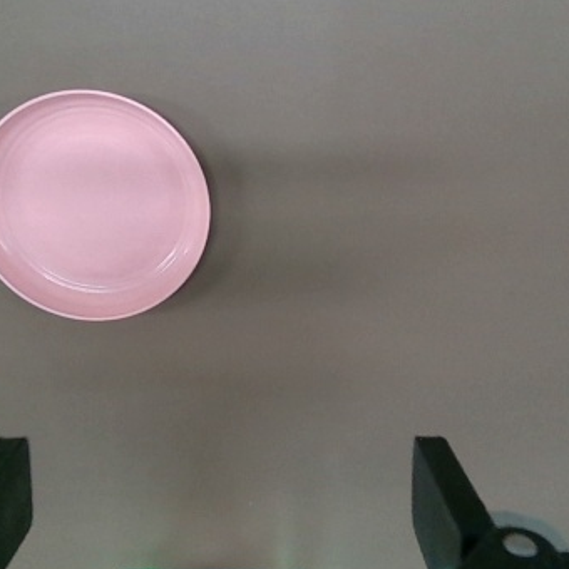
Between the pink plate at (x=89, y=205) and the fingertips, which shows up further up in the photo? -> In the photo, the pink plate at (x=89, y=205) appears further up.
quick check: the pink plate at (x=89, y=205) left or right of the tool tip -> Left, that's it.
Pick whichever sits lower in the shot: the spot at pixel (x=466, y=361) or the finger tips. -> In the shot, the finger tips appear lower than the spot at pixel (x=466, y=361).
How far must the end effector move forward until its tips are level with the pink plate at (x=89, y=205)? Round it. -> 39 cm more.
